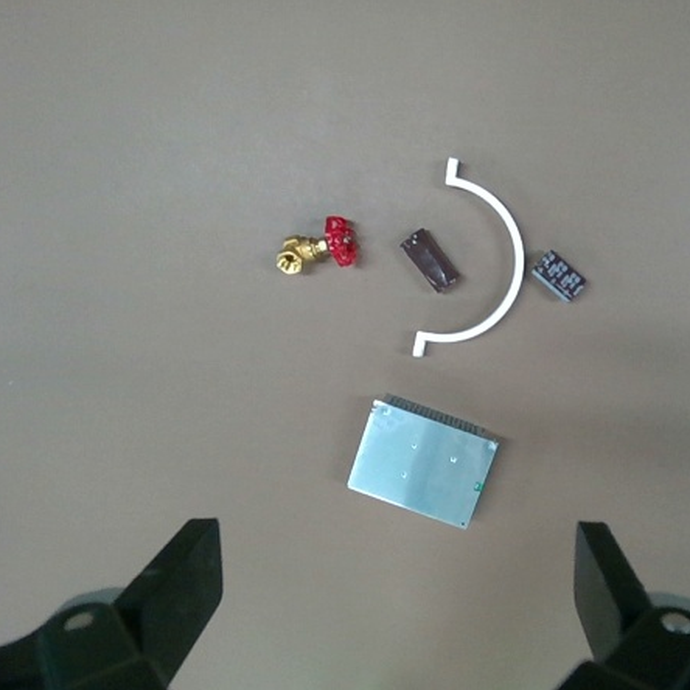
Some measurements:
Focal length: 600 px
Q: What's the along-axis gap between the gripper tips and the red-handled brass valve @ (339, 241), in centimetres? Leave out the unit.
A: 42.5
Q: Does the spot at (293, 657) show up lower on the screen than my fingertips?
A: Yep
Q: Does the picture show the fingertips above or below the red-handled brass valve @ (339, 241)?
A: Below
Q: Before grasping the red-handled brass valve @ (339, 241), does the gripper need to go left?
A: Yep
